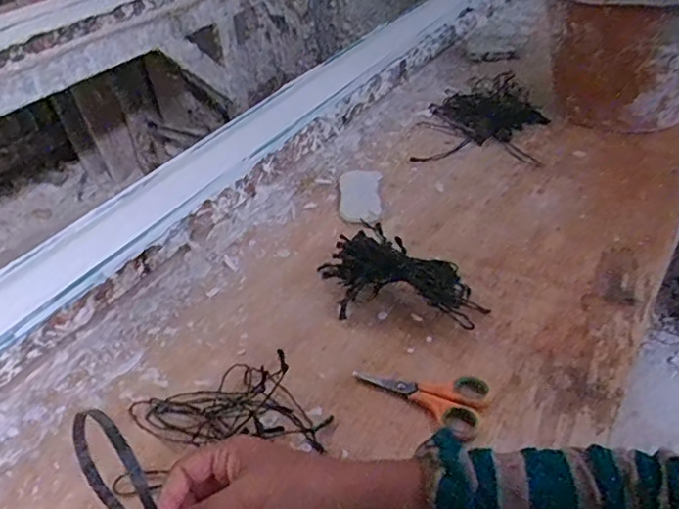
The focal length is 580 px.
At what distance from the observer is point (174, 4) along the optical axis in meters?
1.626

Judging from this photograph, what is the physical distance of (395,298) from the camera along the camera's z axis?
0.578 metres

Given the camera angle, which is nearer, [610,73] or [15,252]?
[610,73]

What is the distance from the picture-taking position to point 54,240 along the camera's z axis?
64.5 cm

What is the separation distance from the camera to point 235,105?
1974 mm

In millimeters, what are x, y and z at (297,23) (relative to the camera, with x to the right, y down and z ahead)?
(-154, -858, 2151)

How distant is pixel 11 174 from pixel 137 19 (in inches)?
43.89

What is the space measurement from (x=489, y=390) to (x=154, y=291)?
36.9 cm

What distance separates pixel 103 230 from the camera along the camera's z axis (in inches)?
25.30

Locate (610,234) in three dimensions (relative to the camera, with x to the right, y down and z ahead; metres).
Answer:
(0.309, -0.023, 0.663)

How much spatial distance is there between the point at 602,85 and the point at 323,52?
1474mm

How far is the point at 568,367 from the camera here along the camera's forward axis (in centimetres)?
51.9

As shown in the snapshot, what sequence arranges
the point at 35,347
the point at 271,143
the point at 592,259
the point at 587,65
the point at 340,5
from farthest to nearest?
the point at 340,5
the point at 587,65
the point at 271,143
the point at 592,259
the point at 35,347

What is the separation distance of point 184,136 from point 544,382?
2.293 meters

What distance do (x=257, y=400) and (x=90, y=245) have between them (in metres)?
0.272

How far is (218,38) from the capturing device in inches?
71.44

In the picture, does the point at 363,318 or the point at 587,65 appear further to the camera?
the point at 587,65

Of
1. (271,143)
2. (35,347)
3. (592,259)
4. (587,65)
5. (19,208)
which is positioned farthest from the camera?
(19,208)

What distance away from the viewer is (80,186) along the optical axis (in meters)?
2.391

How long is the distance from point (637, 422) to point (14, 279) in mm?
1389

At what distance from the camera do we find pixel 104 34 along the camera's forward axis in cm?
150.3

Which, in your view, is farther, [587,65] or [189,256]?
[587,65]

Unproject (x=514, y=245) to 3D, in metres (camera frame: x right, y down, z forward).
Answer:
(0.201, -0.011, 0.668)
